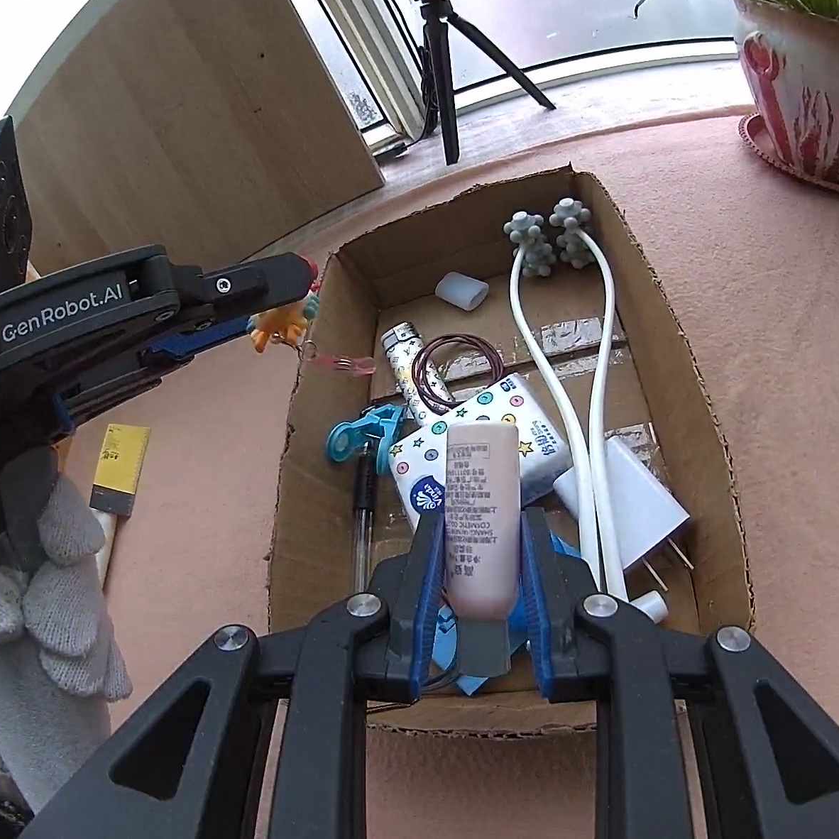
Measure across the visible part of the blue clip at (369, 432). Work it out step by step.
Physical span ≈ 3.0 cm
Endpoints: (338, 423), (396, 440)
Span in pixels = √((396 - 338)² + (440 - 423)²) = 60 px
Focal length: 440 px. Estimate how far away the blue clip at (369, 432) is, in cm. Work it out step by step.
Distance = focal length × physical span / span in pixels = 440 × 3.0 / 60 = 22.0 cm
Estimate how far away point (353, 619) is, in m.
0.072
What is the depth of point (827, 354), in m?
0.179
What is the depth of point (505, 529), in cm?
10.8
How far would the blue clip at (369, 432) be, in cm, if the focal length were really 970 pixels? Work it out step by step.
Distance = focal length × physical span / span in pixels = 970 × 3.0 / 60 = 48.5 cm
